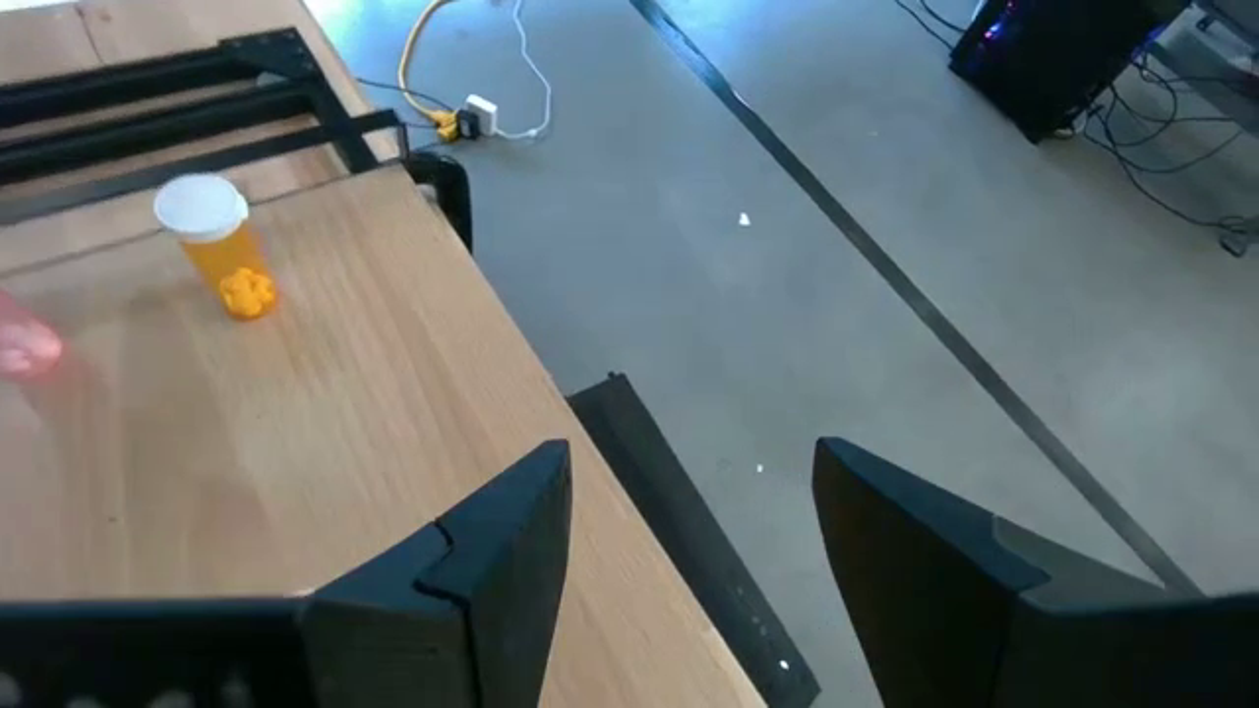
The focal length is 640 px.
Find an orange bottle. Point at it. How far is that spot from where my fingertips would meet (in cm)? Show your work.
Where the fingertips would meet: pixel (703, 463), depth ≈ 10.9 cm
Orange bottle: pixel (199, 203), depth ≈ 21.8 cm
Ahead = object depth − fingertip depth = 21.8 − 10.9 = 10.9 cm
Right of the fingertips ≈ -16.4 cm
Down from the fingertips ≈ -7.1 cm
Distance = √(ahead² + right² + down²) = √(10.9² + (-16.4)² + (-7.1)²) = 20.9 cm
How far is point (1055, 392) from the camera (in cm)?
169.8
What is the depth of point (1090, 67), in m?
2.112
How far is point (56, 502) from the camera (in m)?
0.218
